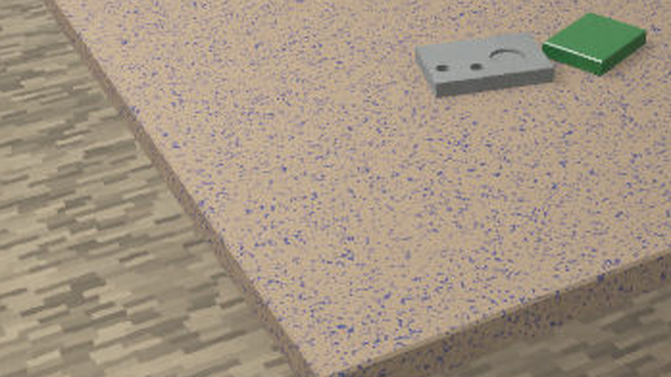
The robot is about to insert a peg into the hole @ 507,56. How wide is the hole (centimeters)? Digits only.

3

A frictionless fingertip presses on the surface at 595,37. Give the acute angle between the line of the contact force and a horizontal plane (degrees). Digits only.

90

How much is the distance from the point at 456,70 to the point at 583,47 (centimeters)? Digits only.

10

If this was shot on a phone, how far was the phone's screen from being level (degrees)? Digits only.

56

